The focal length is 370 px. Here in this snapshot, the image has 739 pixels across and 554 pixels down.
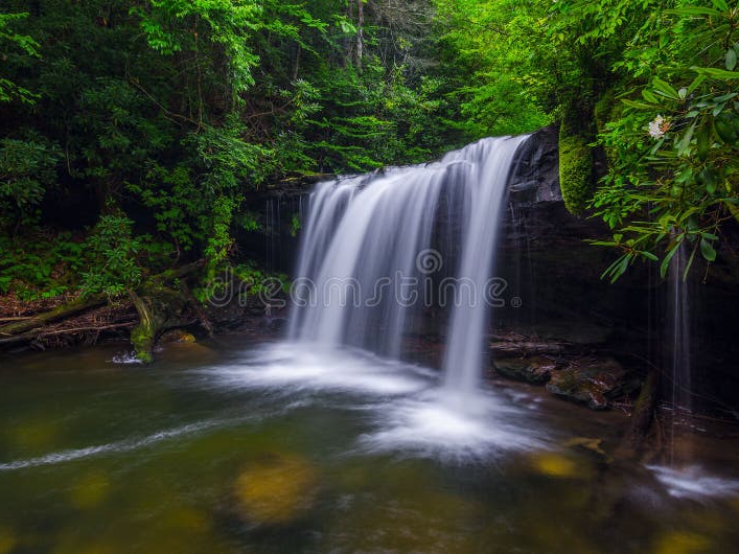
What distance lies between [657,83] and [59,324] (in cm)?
844

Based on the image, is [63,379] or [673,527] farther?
[63,379]

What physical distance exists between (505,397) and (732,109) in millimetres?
4233

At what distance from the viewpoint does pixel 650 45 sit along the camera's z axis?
3.15 metres

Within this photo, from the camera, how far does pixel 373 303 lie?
24.7 ft

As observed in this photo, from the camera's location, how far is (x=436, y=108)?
42.3ft

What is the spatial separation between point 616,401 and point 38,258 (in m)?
10.4

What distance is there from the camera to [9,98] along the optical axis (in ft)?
19.5

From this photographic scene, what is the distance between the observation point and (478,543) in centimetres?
233

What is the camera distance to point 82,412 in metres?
4.05

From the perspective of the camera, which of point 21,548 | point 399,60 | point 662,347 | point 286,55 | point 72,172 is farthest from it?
point 399,60

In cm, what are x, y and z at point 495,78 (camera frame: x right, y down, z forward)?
(360, -565, 1072)

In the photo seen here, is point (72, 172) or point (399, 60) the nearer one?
point (72, 172)

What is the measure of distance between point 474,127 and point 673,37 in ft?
32.7

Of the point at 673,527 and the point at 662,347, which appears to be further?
the point at 662,347

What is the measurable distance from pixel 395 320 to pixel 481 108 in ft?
26.2

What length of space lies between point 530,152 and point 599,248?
1.51 m

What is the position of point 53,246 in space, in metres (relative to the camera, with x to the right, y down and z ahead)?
(-6.91, -0.68, 8.07)

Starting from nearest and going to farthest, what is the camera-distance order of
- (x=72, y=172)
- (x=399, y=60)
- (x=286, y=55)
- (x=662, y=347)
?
(x=662, y=347) < (x=72, y=172) < (x=286, y=55) < (x=399, y=60)

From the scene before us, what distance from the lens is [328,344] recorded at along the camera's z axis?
7.88 meters

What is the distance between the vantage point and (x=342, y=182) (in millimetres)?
8538

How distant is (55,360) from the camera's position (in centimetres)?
577

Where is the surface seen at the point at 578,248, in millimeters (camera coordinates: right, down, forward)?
(2560, -353, 4624)
